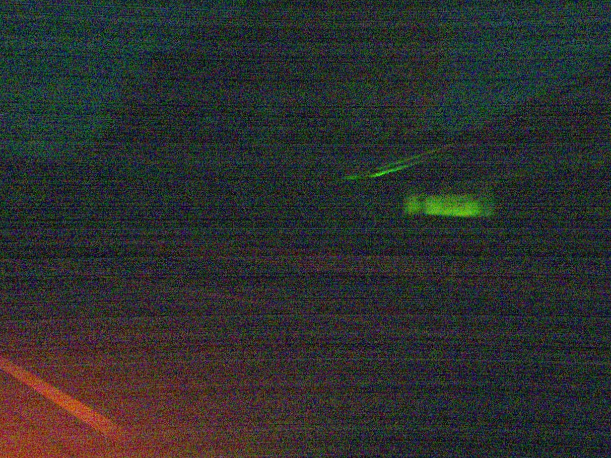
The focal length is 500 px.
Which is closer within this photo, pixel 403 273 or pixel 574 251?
pixel 574 251

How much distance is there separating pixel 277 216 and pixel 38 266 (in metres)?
24.9

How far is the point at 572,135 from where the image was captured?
21.3 meters

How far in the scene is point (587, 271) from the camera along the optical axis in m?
5.36

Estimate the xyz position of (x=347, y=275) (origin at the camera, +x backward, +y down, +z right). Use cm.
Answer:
(-886, 79, 76)

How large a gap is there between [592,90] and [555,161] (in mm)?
7182

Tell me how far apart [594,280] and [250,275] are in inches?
245

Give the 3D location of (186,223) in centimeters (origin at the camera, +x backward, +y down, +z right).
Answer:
(-4589, -56, -1033)

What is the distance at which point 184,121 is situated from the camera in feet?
114

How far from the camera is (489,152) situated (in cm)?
2796

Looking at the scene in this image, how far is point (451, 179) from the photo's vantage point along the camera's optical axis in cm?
3389

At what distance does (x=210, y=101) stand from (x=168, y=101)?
113 inches

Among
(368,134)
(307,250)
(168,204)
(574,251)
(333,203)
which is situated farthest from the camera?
(168,204)

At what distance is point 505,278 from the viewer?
613 cm

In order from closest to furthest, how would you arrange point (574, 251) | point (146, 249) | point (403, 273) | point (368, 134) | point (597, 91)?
1. point (574, 251)
2. point (403, 273)
3. point (146, 249)
4. point (597, 91)
5. point (368, 134)

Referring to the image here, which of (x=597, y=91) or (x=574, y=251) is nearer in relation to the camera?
(x=574, y=251)

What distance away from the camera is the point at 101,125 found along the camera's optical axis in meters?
48.9

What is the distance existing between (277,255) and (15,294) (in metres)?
4.65

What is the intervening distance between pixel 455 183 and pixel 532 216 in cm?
908

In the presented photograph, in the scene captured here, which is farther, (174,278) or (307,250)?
(174,278)

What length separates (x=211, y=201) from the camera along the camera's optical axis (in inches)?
1983

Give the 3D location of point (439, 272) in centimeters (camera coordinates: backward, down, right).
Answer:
(-687, 59, 187)

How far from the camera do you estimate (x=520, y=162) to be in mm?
26140
